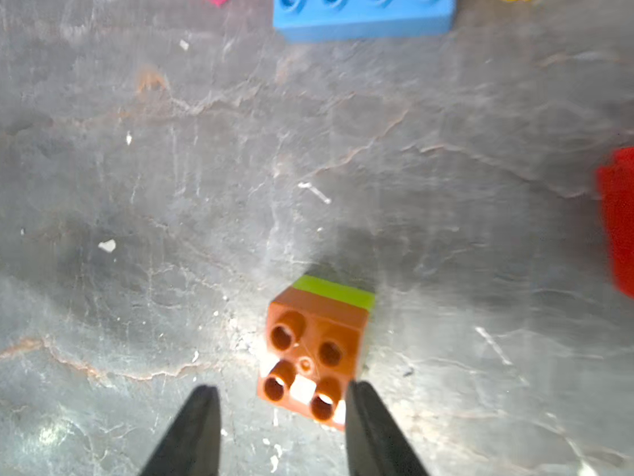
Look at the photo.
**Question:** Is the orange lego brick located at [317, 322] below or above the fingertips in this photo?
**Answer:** above

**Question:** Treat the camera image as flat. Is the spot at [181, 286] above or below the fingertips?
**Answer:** above

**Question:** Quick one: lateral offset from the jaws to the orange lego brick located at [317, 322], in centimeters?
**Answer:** 1.1 right

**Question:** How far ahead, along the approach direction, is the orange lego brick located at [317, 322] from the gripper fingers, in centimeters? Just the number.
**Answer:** 2.8

